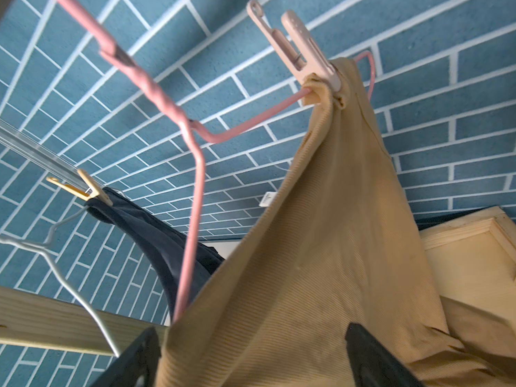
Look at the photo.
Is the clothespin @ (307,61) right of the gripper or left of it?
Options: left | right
right
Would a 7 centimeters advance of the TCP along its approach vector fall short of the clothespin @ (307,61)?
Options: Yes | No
Yes
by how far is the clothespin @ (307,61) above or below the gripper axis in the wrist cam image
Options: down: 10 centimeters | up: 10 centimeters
up: 10 centimeters
